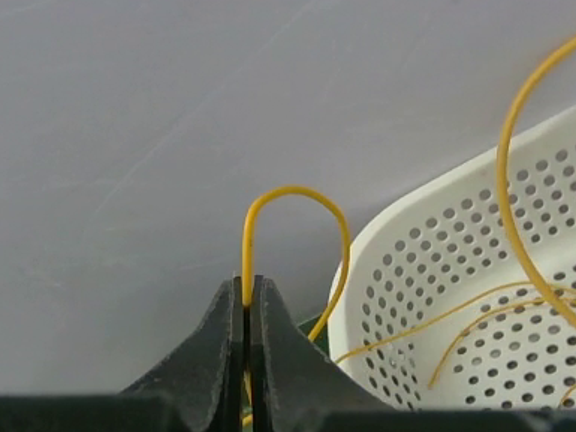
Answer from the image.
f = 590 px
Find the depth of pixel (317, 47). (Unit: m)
Estimated at 0.287 meters.

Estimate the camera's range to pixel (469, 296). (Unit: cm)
About 38.7 centimeters from the camera.

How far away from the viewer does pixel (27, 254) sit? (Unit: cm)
I'd say 35.3 centimeters.

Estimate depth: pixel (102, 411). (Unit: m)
About 0.033 meters.

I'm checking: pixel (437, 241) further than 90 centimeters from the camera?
no

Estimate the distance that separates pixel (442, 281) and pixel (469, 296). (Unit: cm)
They're about 2.1 centimeters apart.

